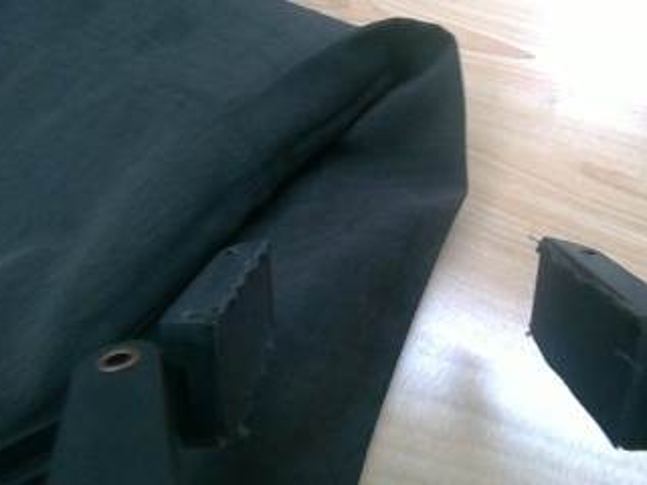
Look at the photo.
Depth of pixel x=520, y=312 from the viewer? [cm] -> 14.5
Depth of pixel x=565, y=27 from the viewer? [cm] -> 20.0
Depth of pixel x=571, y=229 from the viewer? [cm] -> 15.5
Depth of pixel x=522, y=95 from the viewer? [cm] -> 18.6
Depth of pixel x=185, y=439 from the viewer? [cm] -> 7.2
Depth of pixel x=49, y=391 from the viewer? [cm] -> 13.1
